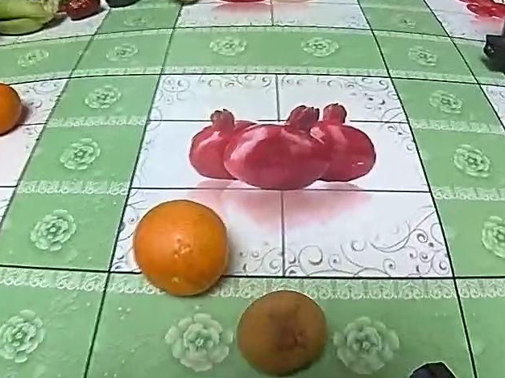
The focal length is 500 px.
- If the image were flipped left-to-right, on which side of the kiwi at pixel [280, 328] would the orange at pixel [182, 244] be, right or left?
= right
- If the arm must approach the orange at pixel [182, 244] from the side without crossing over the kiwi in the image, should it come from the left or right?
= left
